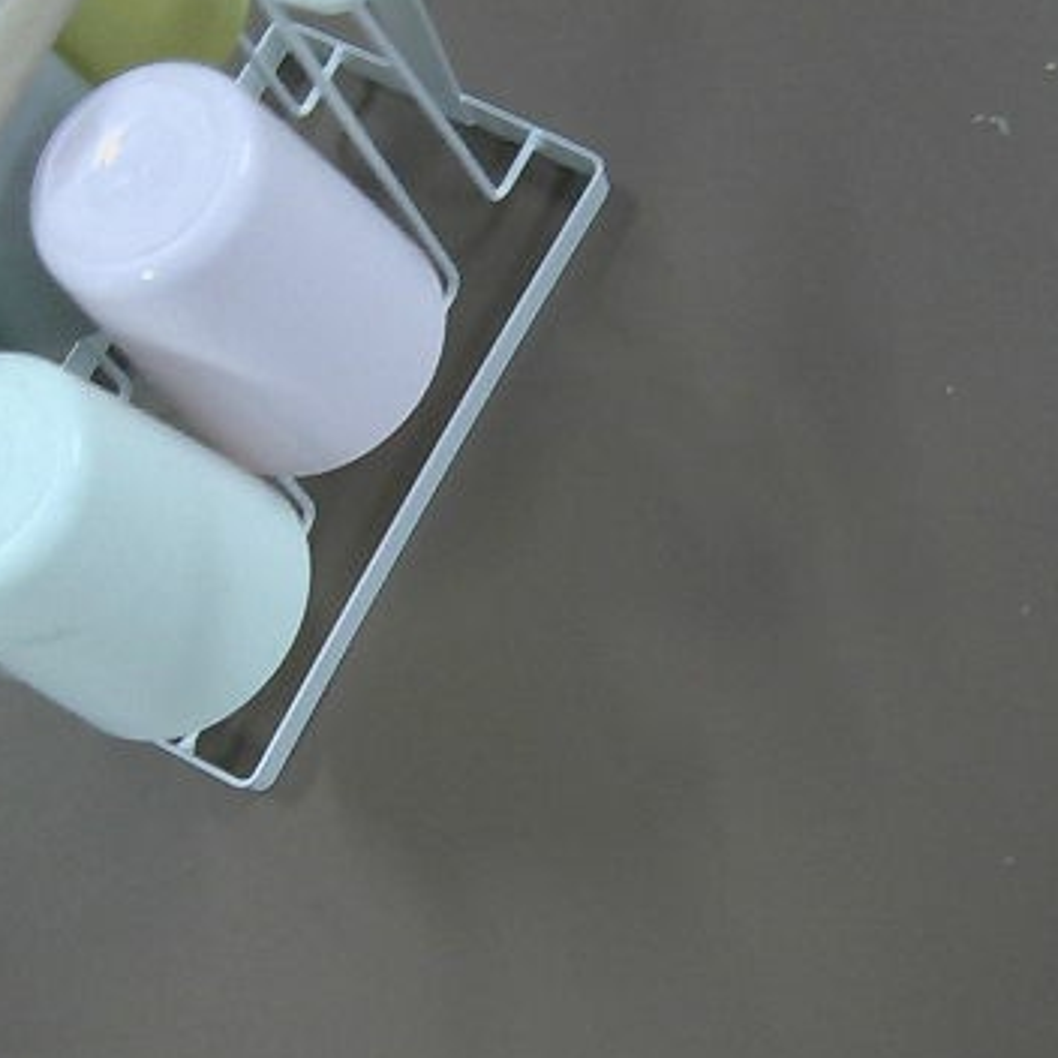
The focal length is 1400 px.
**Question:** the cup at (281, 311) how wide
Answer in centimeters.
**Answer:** It's about 6.3 centimeters across.

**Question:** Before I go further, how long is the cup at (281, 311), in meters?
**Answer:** I make the cup at (281, 311) about 0.100 meters.

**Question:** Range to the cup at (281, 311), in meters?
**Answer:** The camera is 0.315 meters from the cup at (281, 311).

